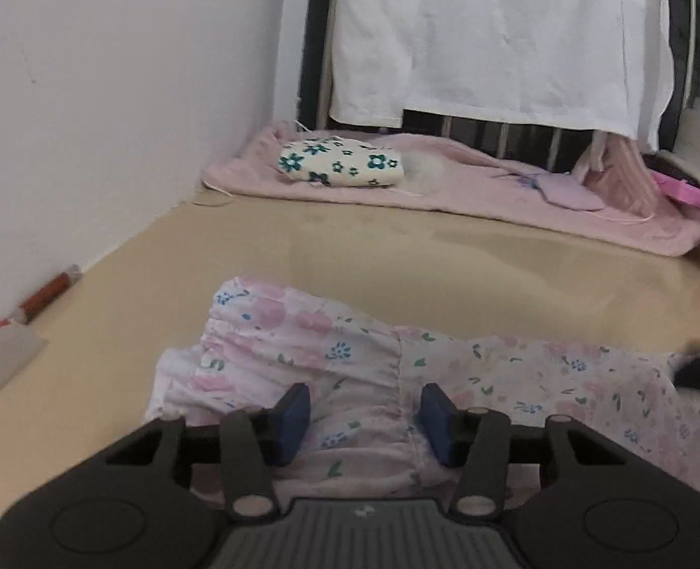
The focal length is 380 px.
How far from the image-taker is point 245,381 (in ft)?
0.49

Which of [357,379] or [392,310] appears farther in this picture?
[392,310]

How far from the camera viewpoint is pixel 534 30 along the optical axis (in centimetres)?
57.0

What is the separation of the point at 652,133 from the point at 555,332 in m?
0.74

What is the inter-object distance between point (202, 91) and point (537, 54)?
24.42 inches

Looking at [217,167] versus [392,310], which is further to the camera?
[217,167]

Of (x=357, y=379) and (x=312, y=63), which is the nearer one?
(x=357, y=379)

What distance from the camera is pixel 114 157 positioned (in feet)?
0.96

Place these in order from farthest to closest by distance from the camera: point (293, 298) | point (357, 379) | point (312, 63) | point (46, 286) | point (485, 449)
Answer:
point (312, 63) > point (46, 286) > point (293, 298) > point (357, 379) > point (485, 449)

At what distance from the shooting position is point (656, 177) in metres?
0.57

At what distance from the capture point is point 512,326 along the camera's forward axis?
0.25 m

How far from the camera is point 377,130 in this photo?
2.362 feet

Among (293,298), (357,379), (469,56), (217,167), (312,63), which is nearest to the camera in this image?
(357,379)

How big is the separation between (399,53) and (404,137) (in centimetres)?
16.6

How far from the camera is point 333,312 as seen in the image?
0.591 ft

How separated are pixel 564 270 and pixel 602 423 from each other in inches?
10.24

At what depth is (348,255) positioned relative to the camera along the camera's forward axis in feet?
1.10

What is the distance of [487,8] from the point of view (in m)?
0.56

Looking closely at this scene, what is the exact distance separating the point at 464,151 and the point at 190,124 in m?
0.51

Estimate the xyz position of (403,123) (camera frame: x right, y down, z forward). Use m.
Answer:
(0.106, -0.334, 0.732)

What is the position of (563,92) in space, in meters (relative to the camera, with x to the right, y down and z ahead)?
(0.417, -0.390, 0.600)

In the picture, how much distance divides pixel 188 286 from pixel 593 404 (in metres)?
0.27

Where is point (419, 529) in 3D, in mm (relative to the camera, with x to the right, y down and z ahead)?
(11, 39, 52)
